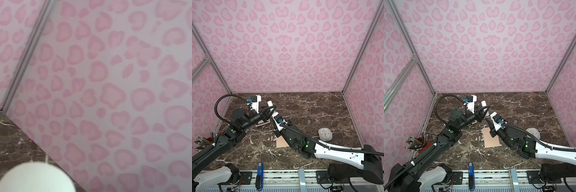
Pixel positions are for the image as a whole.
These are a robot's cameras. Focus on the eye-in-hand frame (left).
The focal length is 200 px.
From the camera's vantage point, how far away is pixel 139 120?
74.3cm

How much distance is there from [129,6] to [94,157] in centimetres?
51.1

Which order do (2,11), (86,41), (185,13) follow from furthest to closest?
(86,41) → (185,13) → (2,11)

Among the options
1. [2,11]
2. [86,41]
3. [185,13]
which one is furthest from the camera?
[86,41]

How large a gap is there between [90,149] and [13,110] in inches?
15.12

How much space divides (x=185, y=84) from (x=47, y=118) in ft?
1.597

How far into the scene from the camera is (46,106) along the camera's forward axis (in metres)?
0.824

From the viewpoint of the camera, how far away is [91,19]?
0.762 m

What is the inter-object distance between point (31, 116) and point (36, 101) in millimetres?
71

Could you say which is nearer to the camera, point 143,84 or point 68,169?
point 143,84

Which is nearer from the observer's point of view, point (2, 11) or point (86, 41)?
point (2, 11)

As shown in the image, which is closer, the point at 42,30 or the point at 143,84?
the point at 143,84

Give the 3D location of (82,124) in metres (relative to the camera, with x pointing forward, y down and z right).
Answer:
(0.792, 0.106, -0.058)

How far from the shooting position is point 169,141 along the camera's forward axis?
0.724m

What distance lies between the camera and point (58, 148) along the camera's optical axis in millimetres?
819

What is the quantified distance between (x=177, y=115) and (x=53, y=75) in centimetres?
44.2

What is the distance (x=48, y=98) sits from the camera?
0.821 m

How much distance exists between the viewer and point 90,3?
75.9 centimetres

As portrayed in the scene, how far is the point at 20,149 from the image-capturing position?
0.677 meters

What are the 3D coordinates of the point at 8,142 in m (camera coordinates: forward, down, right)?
(0.663, 0.160, -0.315)

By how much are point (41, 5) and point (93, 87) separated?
0.358 metres

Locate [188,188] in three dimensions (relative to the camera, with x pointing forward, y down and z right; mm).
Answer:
(717, 269, 266)

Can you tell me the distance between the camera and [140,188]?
75.0 cm
